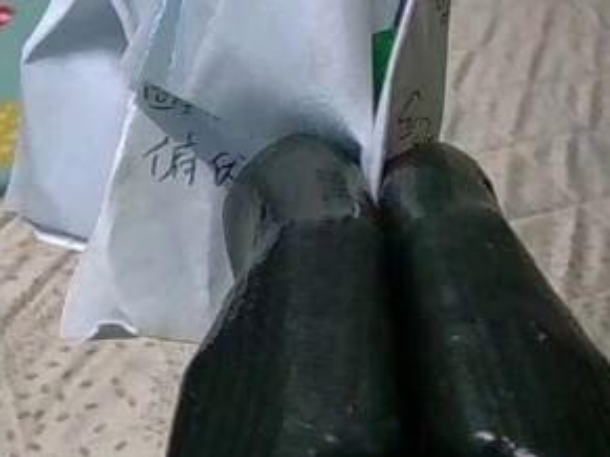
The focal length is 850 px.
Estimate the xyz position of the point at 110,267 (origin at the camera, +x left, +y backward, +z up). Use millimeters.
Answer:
(28, -124, -6)

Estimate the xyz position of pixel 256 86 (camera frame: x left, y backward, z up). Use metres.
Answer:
(0.006, -0.108, 0.018)

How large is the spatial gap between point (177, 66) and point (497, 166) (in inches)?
27.12

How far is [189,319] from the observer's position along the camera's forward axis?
4.94 inches

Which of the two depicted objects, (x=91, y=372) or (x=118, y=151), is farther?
(x=91, y=372)

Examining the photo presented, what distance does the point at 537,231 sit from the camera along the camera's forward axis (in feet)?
2.319

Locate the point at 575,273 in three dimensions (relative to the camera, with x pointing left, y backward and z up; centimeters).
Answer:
(-21.1, -67.1, -3.5)

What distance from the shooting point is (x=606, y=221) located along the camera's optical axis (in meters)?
0.723

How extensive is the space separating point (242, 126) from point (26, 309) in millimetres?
533

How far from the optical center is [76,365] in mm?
569

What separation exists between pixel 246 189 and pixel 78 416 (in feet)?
1.562

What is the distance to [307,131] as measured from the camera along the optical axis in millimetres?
105

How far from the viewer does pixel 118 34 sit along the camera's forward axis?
0.444ft

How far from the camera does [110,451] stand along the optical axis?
1.706 feet

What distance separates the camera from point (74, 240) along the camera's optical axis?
0.139m

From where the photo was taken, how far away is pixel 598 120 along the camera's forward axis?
851 millimetres

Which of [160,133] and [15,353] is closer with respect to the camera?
[160,133]

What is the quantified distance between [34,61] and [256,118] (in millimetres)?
53

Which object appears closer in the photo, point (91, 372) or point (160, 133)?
point (160, 133)

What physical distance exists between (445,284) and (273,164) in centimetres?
3.1

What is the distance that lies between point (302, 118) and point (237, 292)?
3.5 centimetres
